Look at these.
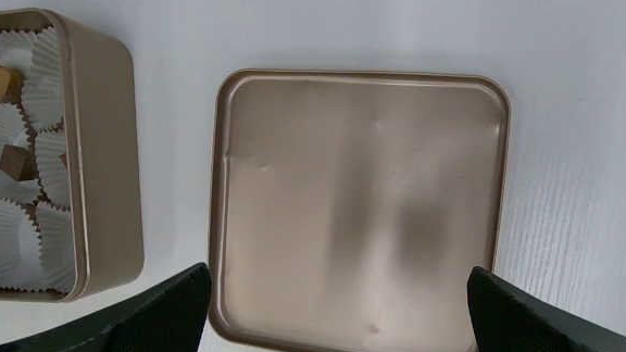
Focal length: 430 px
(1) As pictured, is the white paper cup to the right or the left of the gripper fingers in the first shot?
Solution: Left.
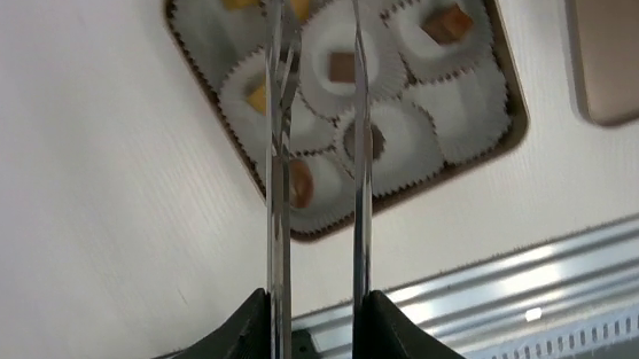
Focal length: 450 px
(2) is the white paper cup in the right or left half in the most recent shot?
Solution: Right.
